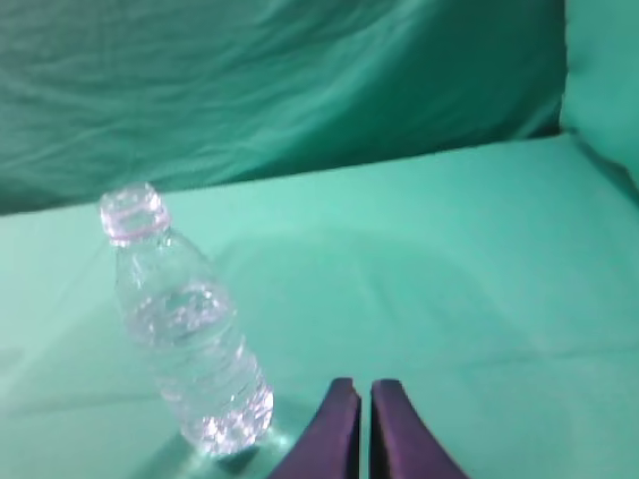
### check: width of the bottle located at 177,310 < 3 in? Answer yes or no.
Yes

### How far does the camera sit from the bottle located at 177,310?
Roughly 29 cm

